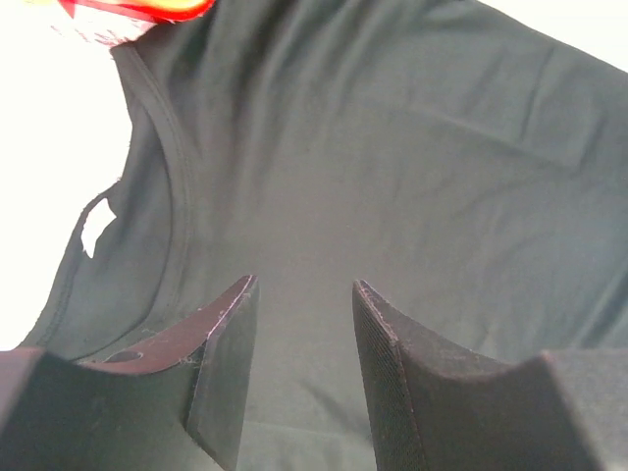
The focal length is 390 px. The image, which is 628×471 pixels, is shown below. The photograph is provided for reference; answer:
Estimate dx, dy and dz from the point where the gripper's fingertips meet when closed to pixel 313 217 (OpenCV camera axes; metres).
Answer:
(0.007, -0.034, 0.132)

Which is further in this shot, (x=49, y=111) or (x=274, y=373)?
(x=274, y=373)

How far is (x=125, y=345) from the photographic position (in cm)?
25.8

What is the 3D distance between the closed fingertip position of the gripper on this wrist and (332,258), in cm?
14.2

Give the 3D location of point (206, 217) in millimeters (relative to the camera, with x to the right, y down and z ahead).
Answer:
(-67, -15, 260)

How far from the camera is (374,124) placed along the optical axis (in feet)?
0.925

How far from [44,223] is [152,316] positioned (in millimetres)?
88

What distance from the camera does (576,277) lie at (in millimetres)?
362

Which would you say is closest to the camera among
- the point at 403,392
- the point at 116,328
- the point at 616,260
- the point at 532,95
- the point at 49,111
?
the point at 403,392

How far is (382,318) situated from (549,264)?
0.322 m

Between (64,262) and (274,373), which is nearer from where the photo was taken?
(64,262)

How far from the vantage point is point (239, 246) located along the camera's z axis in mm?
270

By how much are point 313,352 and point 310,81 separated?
7.85 inches

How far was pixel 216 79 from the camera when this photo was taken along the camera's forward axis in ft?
0.813

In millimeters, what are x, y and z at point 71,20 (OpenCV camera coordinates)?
(-136, -127, 220)

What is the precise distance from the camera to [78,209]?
238 mm

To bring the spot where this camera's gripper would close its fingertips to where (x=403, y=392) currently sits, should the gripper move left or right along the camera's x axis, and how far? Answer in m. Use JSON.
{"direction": "right", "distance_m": 0.020}

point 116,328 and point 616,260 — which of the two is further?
point 616,260

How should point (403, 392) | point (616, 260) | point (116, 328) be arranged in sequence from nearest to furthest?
point (403, 392) → point (116, 328) → point (616, 260)

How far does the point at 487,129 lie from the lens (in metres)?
0.309

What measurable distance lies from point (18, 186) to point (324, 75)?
206 millimetres

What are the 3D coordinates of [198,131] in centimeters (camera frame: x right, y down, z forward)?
(-7.0, -7.0, 25.0)

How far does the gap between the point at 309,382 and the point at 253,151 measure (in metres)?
0.181

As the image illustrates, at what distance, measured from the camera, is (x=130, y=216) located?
247 mm

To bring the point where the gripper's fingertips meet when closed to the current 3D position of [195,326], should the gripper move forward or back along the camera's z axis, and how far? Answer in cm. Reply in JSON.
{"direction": "back", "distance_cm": 5.6}

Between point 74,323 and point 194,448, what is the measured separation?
0.221 metres

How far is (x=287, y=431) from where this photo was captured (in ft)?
0.996
